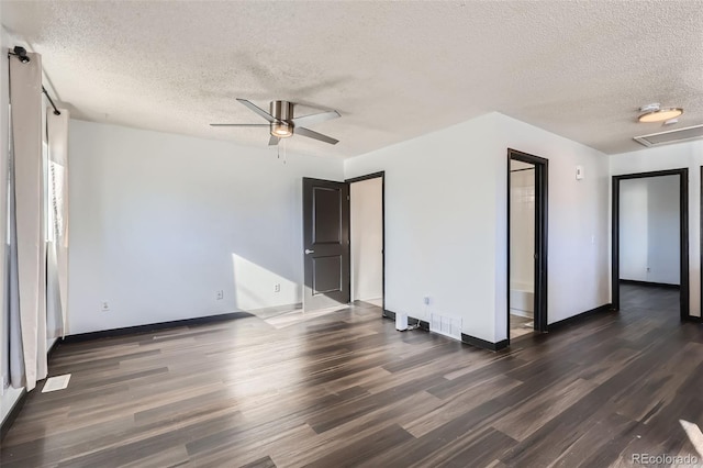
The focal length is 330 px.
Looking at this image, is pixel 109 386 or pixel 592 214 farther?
pixel 592 214

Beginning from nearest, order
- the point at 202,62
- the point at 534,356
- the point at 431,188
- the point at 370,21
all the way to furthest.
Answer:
the point at 370,21 → the point at 202,62 → the point at 534,356 → the point at 431,188

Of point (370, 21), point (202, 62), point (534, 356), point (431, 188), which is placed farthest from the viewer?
point (431, 188)

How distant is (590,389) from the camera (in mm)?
2609

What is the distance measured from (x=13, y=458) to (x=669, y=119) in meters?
6.09

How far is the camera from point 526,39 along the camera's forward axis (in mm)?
2102

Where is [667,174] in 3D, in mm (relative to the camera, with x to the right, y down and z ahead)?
(4558, -864, 4777)

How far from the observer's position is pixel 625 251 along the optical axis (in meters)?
7.43

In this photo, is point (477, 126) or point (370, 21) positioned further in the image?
point (477, 126)

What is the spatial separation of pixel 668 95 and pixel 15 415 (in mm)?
5721

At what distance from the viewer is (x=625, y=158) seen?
5168 millimetres

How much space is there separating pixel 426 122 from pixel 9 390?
4.16 metres

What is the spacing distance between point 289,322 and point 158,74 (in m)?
3.21

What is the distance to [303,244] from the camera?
206 inches

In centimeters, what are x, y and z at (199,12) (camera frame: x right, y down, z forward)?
(-86, -125, 187)

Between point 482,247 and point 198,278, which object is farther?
point 198,278

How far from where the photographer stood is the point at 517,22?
76.1 inches

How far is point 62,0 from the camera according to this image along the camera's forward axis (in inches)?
70.0

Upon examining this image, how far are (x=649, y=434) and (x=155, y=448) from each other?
9.78 feet

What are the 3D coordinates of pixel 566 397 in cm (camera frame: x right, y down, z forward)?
(162, 123, 249)

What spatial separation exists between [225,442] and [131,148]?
367cm

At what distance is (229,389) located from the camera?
2.65 metres

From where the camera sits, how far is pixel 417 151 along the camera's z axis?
4.35 m
